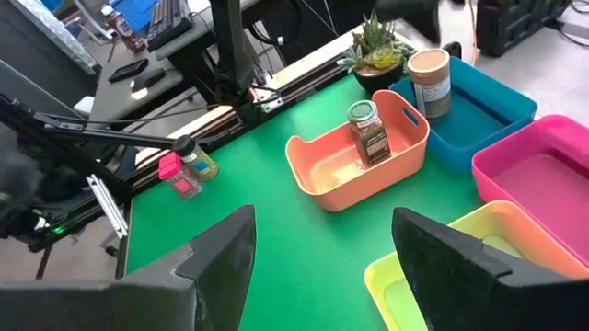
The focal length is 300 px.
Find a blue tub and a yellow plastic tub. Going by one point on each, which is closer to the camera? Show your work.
Blue tub: at (491, 111), depth ≈ 47.3 cm
Yellow plastic tub: at (498, 223), depth ≈ 35.2 cm
Depths: 35.2 < 47.3
Answer: yellow plastic tub
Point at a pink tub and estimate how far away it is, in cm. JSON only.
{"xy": [530, 169], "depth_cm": 40.5}
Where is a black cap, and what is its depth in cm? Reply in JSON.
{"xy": [185, 145], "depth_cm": 58.5}
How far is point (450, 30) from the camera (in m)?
2.032
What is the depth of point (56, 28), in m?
3.013
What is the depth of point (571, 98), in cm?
139.3
